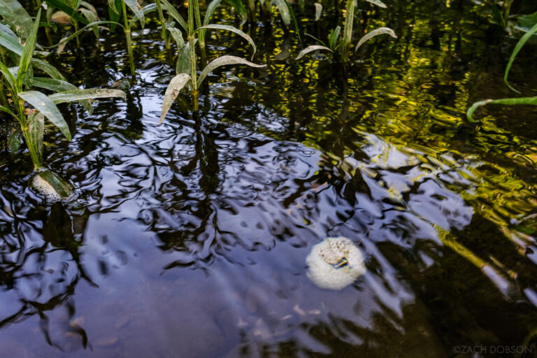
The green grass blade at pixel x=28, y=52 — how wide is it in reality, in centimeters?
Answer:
1.2
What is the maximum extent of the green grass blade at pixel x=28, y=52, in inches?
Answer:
3.5
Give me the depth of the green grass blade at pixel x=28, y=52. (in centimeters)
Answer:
51.5
